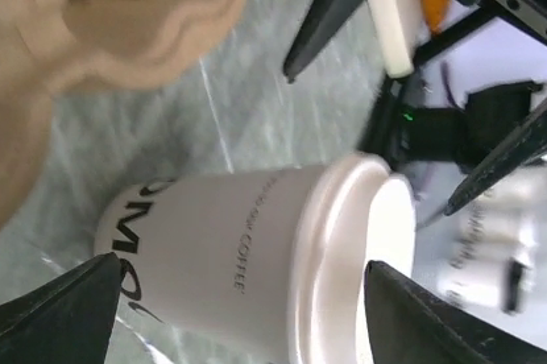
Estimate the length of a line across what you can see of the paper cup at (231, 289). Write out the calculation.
Physical span ≈ 12.3 cm
Endpoints: (125, 304), (410, 264)
Span in the image = √((410 - 125)² + (304 - 264)²) = 288 px
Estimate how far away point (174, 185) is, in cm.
22.2
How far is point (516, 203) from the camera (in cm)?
97.5
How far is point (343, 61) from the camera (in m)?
0.453
